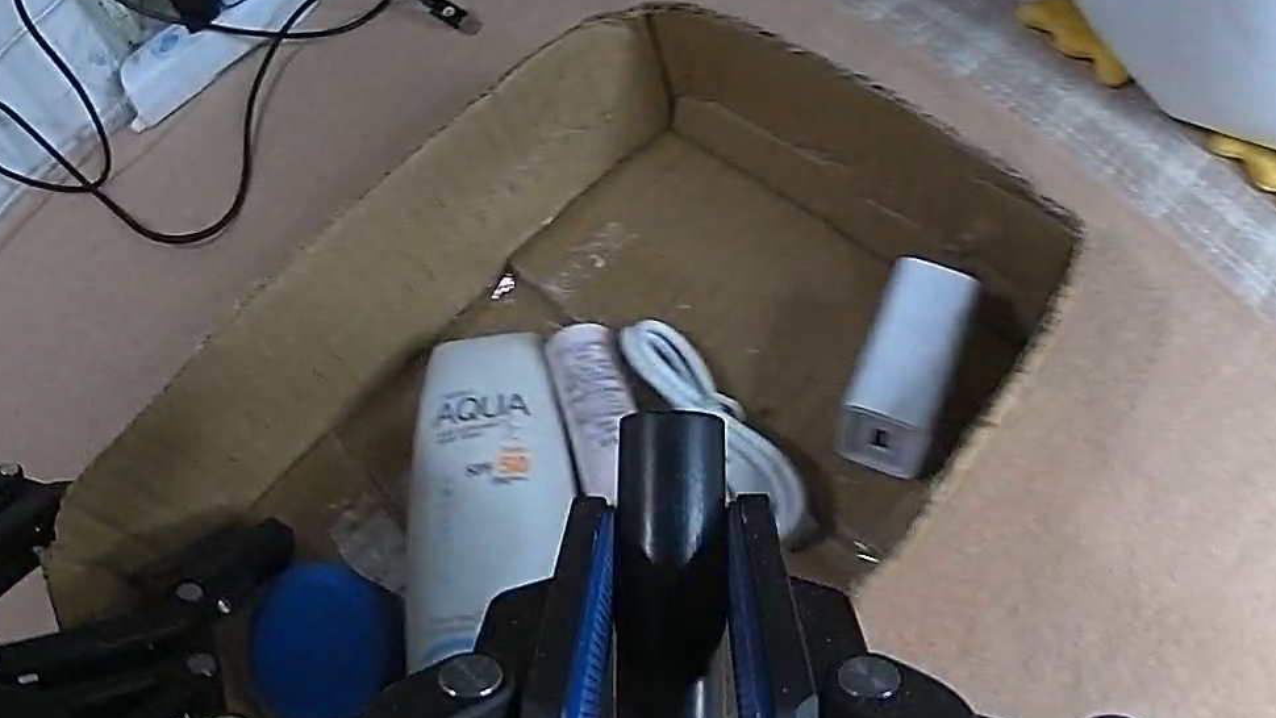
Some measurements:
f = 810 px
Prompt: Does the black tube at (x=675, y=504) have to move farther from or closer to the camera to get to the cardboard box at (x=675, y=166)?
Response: farther

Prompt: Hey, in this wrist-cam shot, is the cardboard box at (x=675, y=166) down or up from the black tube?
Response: up

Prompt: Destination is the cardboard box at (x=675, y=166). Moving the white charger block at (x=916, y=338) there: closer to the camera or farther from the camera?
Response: farther

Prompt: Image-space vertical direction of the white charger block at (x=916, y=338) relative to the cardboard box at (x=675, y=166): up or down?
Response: down

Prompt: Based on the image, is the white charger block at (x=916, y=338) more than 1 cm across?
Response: yes

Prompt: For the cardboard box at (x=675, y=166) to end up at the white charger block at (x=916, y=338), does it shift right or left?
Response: right

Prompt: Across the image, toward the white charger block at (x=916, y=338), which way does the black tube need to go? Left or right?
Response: right

